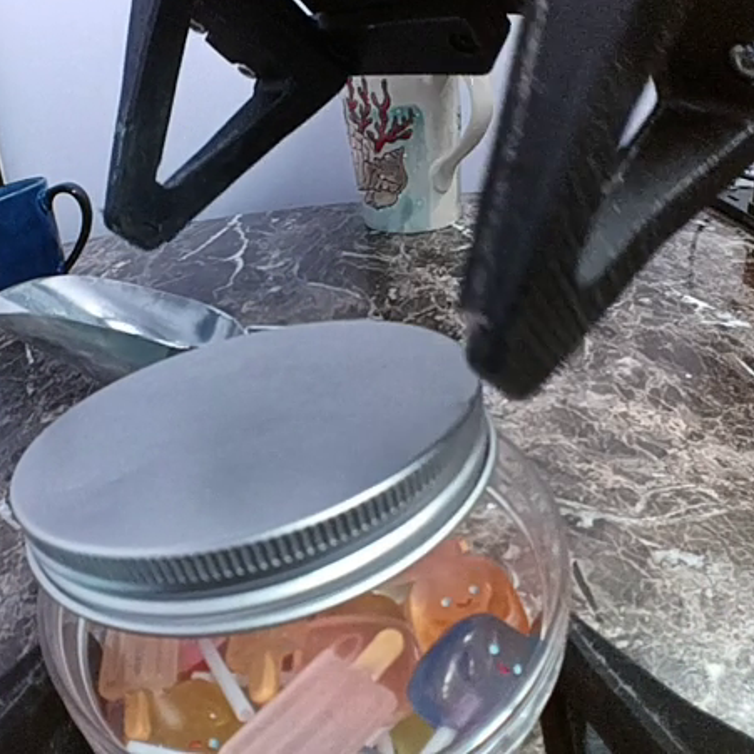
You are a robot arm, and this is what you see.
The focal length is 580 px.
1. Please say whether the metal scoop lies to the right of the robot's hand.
no
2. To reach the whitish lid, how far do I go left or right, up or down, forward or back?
It's 0.9 cm to the left, 4.4 cm up and 0.5 cm back.
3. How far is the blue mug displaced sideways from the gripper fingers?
Roughly 21.3 cm to the left.
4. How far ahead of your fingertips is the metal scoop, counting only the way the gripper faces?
12.8 cm ahead.
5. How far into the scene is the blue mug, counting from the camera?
Maybe 35.1 cm.
